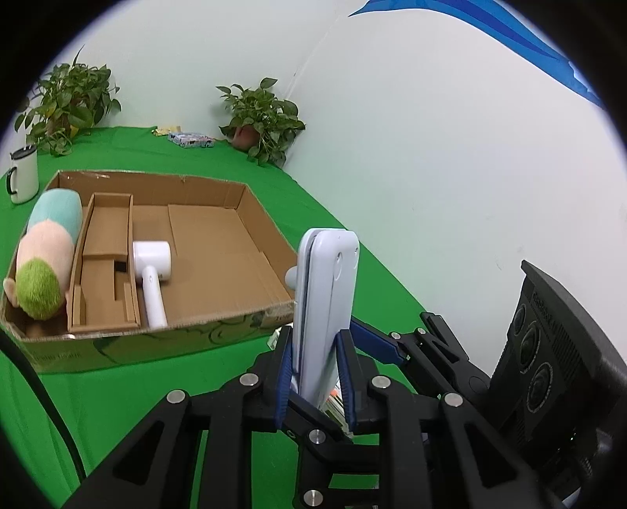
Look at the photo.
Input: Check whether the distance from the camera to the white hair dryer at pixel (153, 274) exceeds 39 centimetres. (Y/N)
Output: N.
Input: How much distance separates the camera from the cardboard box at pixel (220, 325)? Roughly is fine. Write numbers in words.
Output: Twenty-five centimetres.
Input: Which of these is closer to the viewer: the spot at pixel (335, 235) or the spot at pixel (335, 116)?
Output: The spot at pixel (335, 235).
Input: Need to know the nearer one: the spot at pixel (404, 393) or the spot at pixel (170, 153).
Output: The spot at pixel (404, 393).
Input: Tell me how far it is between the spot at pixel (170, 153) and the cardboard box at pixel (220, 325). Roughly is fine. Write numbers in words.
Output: Seventy-seven centimetres.
